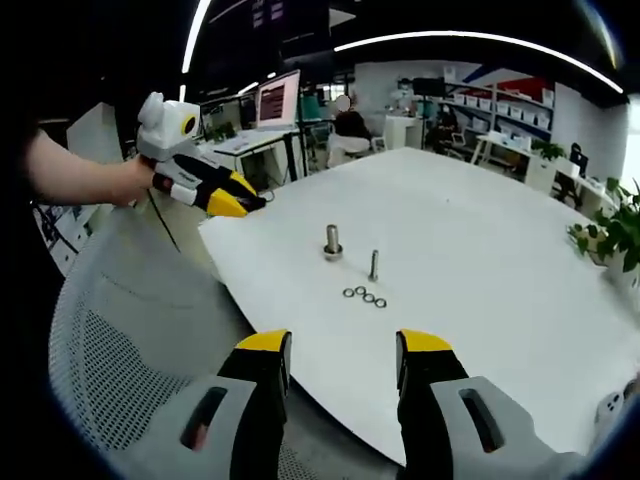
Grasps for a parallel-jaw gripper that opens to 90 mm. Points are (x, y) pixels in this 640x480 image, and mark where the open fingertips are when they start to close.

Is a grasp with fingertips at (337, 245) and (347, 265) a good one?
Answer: No

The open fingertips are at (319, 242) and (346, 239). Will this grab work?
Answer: Yes

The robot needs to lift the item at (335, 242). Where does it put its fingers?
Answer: [[321, 236], [343, 245]]

